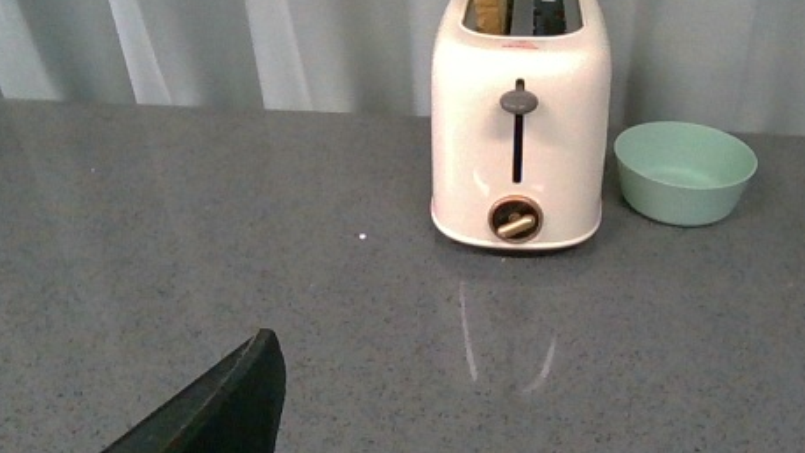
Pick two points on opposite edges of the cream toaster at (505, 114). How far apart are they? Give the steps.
True size: about 12.2 cm
Opposite edges: (432, 114), (607, 114)
Size in the image = 607 - 432 = 175 px
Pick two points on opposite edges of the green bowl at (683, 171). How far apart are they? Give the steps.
True size: about 11.3 cm
Opposite edges: (619, 173), (753, 173)
Size in the image = 753 - 619 = 134 px
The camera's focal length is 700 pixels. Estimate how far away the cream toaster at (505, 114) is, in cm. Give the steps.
Distance = focal length * true size / size in the image = 700 * 12.2 / 175 = 48.8 cm
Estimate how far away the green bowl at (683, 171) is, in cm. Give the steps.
Distance = focal length * true size / size in the image = 700 * 11.3 / 134 = 59.0 cm
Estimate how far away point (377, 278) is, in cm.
52.0
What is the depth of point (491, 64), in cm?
46.0
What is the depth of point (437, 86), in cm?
48.2
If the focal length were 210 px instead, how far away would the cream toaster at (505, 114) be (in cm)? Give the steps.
Distance = focal length * true size / size in the image = 210 * 12.2 / 175 = 14.6 cm
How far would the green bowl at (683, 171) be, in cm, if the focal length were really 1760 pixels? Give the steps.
Distance = focal length * true size / size in the image = 1760 * 11.3 / 134 = 148.4 cm
